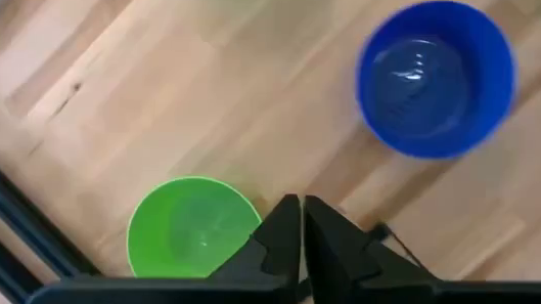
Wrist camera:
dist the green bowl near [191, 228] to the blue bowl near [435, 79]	0.26 m
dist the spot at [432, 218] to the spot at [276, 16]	0.24 m
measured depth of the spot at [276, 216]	0.09 m
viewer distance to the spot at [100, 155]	0.32 m
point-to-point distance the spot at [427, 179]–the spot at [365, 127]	0.08 m
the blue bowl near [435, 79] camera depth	0.29 m
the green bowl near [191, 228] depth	0.32 m
